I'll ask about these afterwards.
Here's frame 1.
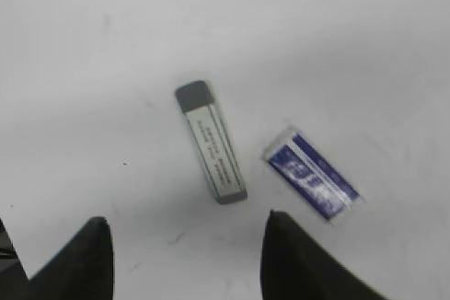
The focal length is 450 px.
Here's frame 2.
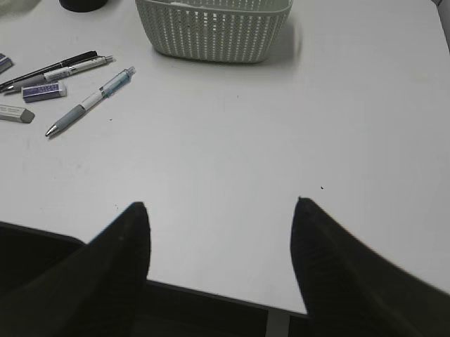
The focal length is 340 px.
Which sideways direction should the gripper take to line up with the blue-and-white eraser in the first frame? Right.
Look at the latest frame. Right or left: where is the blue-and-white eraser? Left.
